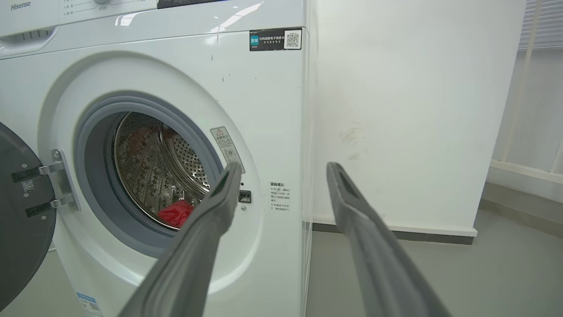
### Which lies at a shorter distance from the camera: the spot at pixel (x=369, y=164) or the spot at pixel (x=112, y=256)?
Should be the spot at pixel (x=112, y=256).

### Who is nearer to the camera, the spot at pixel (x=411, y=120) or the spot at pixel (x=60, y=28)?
The spot at pixel (x=60, y=28) is in front.

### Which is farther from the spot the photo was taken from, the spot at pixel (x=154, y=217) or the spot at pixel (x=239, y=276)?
The spot at pixel (x=154, y=217) lies farther out.

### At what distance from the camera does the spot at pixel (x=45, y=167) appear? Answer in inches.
16.2in, roughly.

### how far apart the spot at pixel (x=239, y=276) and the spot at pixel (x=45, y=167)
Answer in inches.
It's about 17.2in.

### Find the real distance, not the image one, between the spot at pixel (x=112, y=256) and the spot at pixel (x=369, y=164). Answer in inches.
Close to 34.8in.

